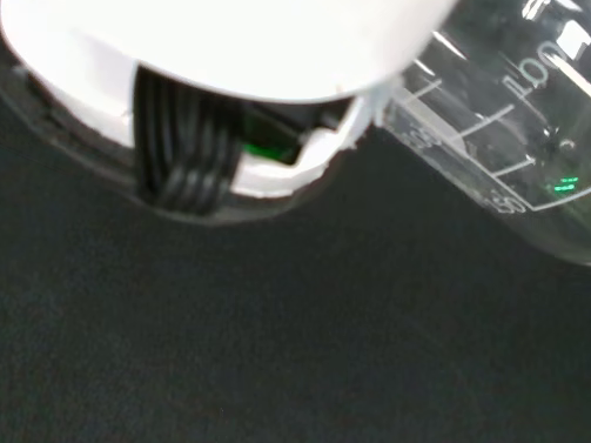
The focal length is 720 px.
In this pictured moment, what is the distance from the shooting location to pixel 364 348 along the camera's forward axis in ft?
0.906

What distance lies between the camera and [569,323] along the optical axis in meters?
0.307

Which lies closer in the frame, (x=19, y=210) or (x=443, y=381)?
(x=19, y=210)

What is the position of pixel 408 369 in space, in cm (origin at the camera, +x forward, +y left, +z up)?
(28.3, -4.4, -5.8)

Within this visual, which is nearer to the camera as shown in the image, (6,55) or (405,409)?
(6,55)

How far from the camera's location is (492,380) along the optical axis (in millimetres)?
296

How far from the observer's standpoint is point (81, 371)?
0.792 ft

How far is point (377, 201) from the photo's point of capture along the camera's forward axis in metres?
0.275

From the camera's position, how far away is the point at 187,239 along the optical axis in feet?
0.821

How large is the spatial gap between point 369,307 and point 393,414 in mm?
43

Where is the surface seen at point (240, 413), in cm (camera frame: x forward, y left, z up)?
(26.0, 2.0, -6.9)

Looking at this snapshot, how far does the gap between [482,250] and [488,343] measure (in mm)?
38

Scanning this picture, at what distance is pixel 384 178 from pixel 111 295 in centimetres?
11.0

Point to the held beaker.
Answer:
(557,147)

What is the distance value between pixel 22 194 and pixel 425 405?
6.68 inches

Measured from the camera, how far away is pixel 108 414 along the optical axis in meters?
0.245

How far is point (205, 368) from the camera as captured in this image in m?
0.255
